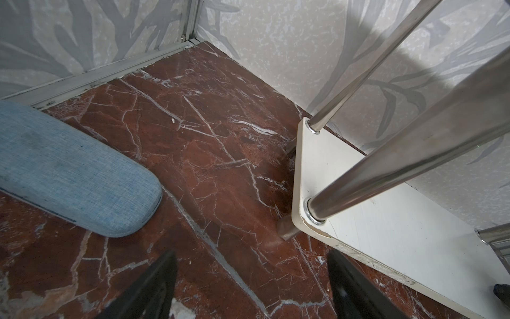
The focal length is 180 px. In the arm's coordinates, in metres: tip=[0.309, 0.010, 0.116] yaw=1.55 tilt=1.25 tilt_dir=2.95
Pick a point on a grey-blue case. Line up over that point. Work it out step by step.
Grey-blue case: pixel (69, 177)
Spot straight below the gripper: (198, 294)
Error right in the picture ~ -0.123 m
Error up in the picture ~ 0.059 m
Picture right, in the arm's axes = (cos(yaw), sin(yaw)) = (cos(1.55), sin(1.55)) = (0.021, 1.000)
Picture up, in the arm's axes = (-sin(yaw), cos(yaw)) = (-1.000, 0.021)
Move = error right * picture right + error up * picture up = -0.123 * (0.021, 1.000) + 0.059 * (-1.000, 0.021) = (-0.062, -0.122) m
New position = tip + move = (0.309, 0.010) + (-0.062, -0.122) = (0.247, -0.112) m
Length of the move = sqrt((-0.062)**2 + (-0.122)**2) = 0.137 m
Lined up before the move (within 0.02 m)? 0.137 >= 0.02, so no
